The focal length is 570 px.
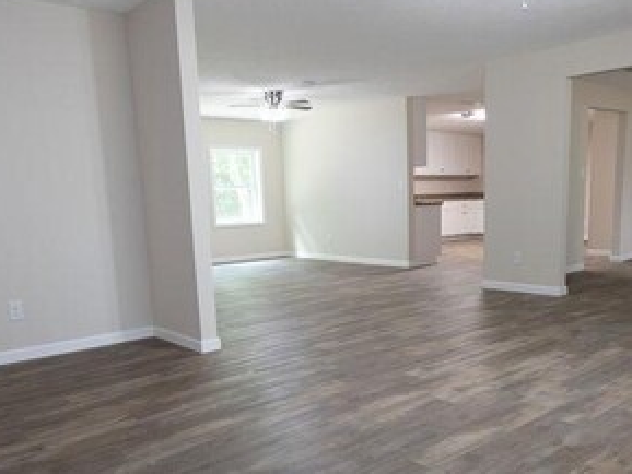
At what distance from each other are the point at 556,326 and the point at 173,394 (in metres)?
3.05

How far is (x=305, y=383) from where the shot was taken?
11.2 ft

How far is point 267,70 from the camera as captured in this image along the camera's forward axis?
262 inches

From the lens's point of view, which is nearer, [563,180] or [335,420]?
[335,420]

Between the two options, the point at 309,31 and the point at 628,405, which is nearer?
the point at 628,405

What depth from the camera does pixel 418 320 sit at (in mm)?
4950

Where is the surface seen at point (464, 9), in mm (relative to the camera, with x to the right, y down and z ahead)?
(1170, -1712, 4500)

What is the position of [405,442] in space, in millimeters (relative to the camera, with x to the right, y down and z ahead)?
(422, 956, 2492)

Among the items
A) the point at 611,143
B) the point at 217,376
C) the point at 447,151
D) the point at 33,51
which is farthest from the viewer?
the point at 447,151

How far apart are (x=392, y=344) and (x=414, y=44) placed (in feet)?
9.76

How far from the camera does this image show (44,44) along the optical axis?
4372mm

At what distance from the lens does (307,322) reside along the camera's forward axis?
16.9 ft

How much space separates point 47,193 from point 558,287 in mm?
4790

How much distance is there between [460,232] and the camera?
1298 centimetres

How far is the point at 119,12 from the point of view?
4.63 meters

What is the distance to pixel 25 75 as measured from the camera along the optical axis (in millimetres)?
4288

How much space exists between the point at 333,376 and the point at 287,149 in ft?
23.9

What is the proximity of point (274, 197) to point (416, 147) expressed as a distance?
3.01 m

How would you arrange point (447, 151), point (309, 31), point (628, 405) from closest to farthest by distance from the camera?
point (628, 405), point (309, 31), point (447, 151)

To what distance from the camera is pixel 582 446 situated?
233cm

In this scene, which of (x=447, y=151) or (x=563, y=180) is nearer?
(x=563, y=180)

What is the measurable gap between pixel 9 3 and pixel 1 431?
2921mm

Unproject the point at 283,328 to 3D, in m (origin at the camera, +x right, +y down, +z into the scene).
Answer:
(-0.26, 0.83, 4.92)
